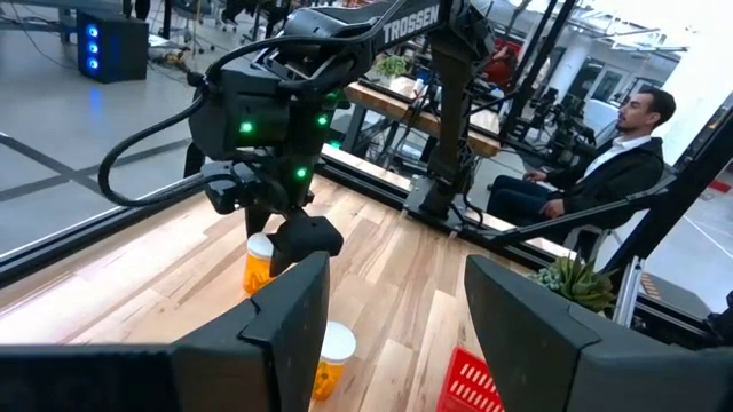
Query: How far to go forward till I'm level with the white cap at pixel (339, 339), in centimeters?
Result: Looks like 19 cm.
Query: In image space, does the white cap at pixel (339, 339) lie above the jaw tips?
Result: No.
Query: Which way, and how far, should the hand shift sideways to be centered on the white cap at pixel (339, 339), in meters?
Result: 0.04 m left.
